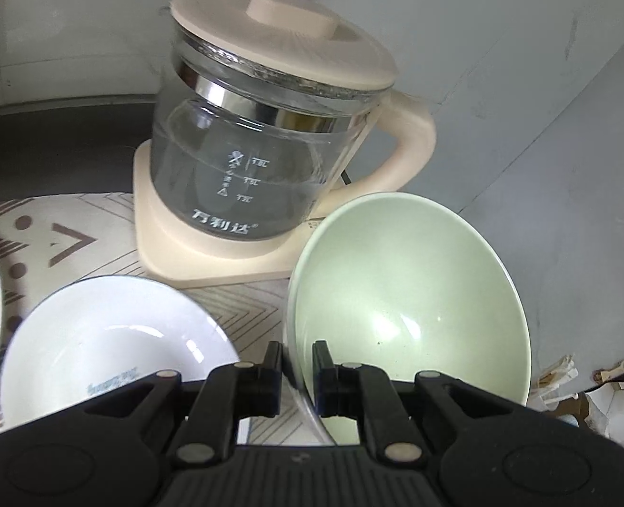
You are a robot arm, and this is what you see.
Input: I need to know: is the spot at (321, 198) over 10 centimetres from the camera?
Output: yes
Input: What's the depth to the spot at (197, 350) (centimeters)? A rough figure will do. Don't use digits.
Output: twenty-four centimetres
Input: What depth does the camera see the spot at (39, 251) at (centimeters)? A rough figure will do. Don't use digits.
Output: twenty-three centimetres
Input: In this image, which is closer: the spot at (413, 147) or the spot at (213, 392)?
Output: the spot at (213, 392)
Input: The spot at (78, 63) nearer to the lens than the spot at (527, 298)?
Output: yes
